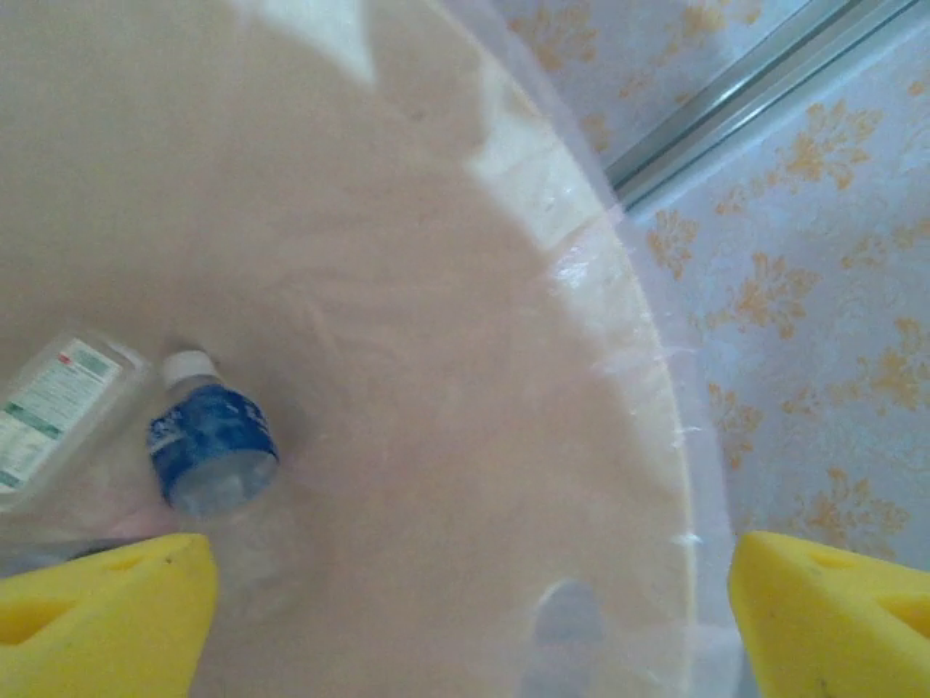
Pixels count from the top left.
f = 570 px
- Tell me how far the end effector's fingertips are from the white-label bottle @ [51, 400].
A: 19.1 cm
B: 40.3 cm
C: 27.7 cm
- C
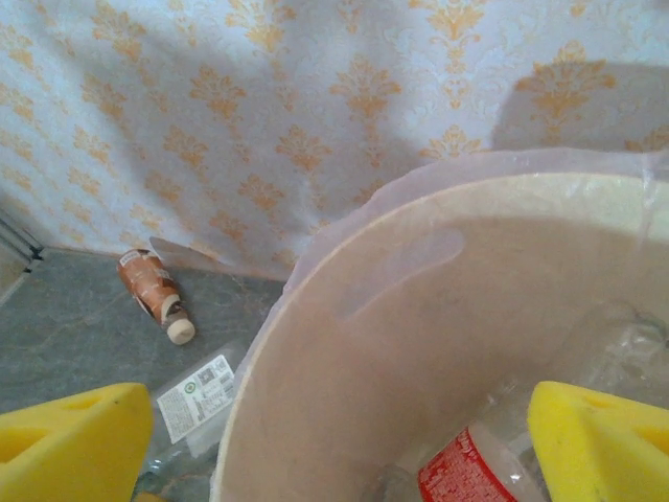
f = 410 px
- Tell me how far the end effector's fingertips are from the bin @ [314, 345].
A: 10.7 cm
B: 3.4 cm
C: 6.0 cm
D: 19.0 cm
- A
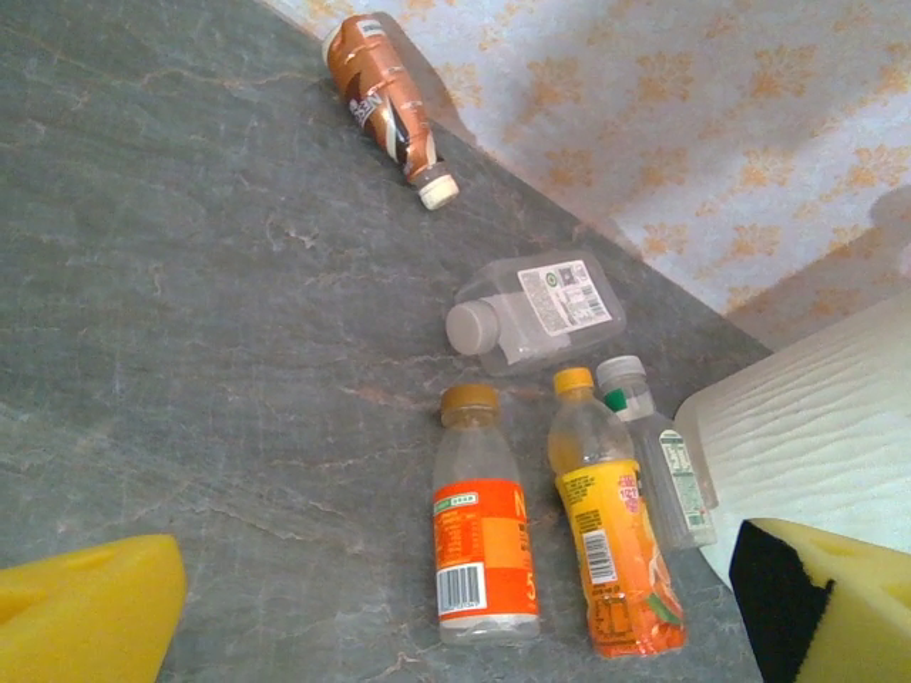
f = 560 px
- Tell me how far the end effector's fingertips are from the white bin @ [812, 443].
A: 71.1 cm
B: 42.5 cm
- B
